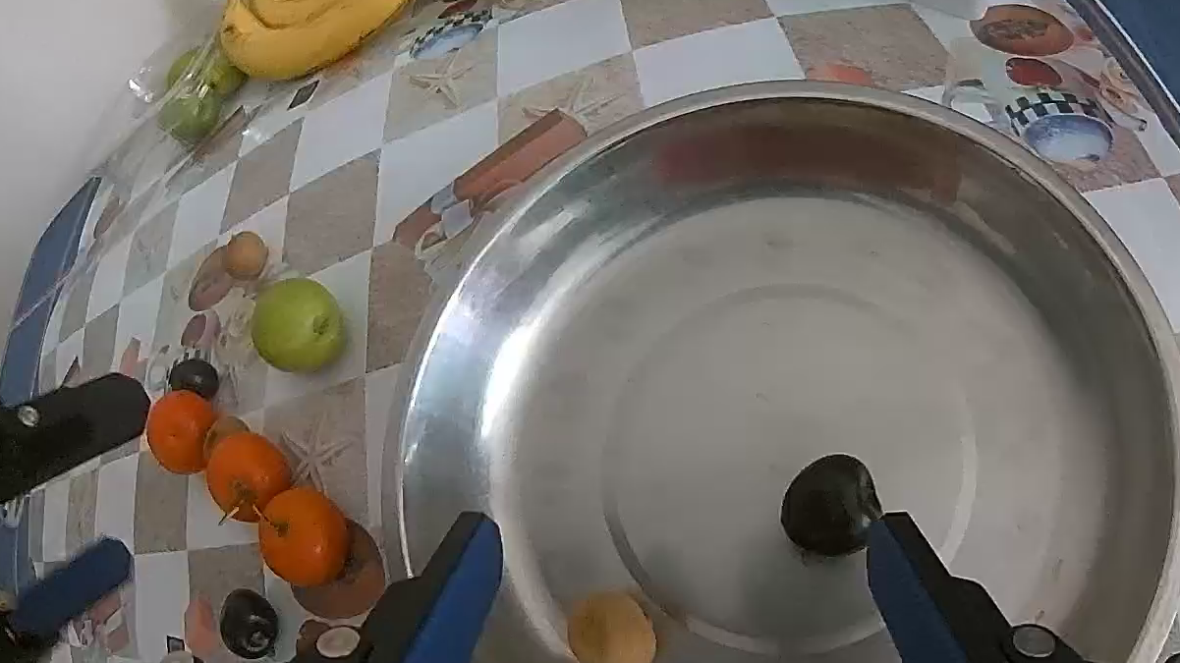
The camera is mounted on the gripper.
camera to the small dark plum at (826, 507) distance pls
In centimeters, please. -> Looks like 14.8 centimeters.
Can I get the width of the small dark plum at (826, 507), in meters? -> Close to 0.027 meters.
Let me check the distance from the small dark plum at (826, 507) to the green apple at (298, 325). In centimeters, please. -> Looks like 19.9 centimeters.
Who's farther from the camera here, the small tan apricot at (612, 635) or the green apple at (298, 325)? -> The green apple sits farther back.
